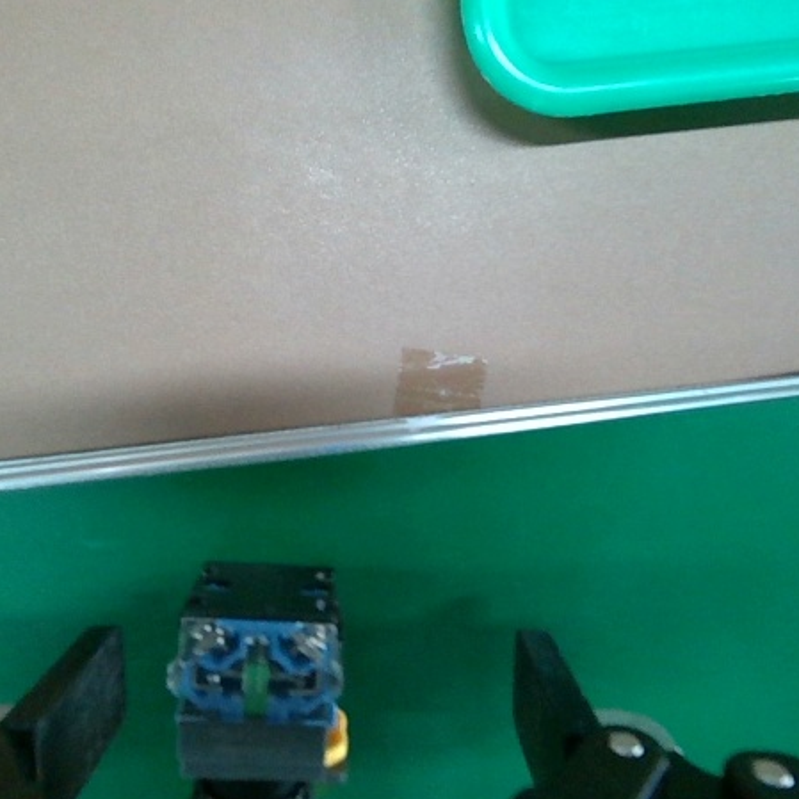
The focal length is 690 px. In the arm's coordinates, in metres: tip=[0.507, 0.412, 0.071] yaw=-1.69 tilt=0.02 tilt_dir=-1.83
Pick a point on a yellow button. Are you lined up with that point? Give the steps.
Yellow button: pixel (337, 741)
Going straight down, the gripper lands at: (325, 650)
Offset right in the image ≈ 0.003 m
Offset up in the image ≈ -0.008 m
Image right, in the arm's axes = (cos(yaw), sin(yaw)) = (cos(-1.69), sin(-1.69)) = (-0.119, -0.993)
Image up, in the arm's axes = (-sin(yaw), cos(yaw)) = (0.993, -0.119)
Move = offset right * image right + offset up * image up = 0.003 * (-0.119, -0.993) + (-0.008) * (0.993, -0.119) = (-0.008, -0.002) m
Target = tip + move = (0.507, 0.412) + (-0.008, -0.002) = (0.499, 0.410) m
Distance to move = sqrt((-0.008)^2 + (-0.002)^2) = 0.008 m
Lined up (within 0.02 m)? 0.008 < 0.02, so yes
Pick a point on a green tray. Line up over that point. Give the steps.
Green tray: pixel (705, 40)
Going straight down, the gripper lands at: (325, 650)
Offset right in the image ≈ 0.123 m
Offset up in the image ≈ 0.166 m
Image right, in the arm's axes = (cos(yaw), sin(yaw)) = (cos(-1.69), sin(-1.69)) = (-0.119, -0.993)
Image up, in the arm's axes = (-sin(yaw), cos(yaw)) = (0.993, -0.119)
Move = offset right * image right + offset up * image up = 0.123 * (-0.119, -0.993) + 0.166 * (0.993, -0.119) = (0.150, -0.142) m
Target = tip + move = (0.507, 0.412) + (0.150, -0.142) = (0.657, 0.270) m
Distance to move = sqrt(0.150^2 + (-0.142)^2) = 0.207 m
Already lined up (within 0.02 m)? 0.207 >= 0.02, so no
